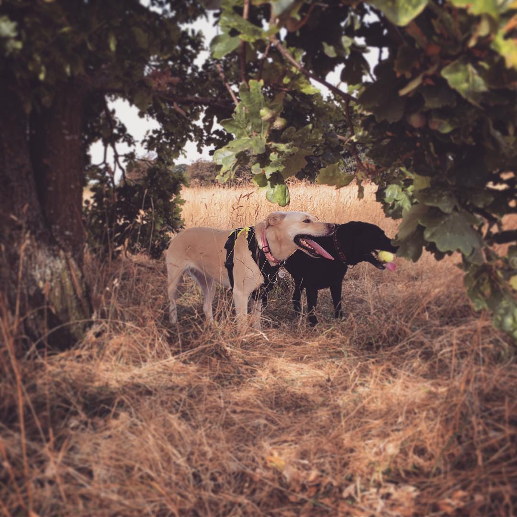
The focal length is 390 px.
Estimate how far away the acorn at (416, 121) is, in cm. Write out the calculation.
Opposite edges: (407, 120), (426, 120)
True size ≈ 9.0 cm
Size in the image = 426 - 407 = 19 px
Depth = focal length * true size / size in the image = 390 * 9.0 / 19 = 184.7 cm
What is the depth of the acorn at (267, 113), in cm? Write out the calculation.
Opposite edges: (259, 114), (275, 114)
True size ≈ 9.9 cm
Size in the image = 275 - 259 = 16 px
Depth = focal length * true size / size in the image = 390 * 9.9 / 16 = 241.3 cm
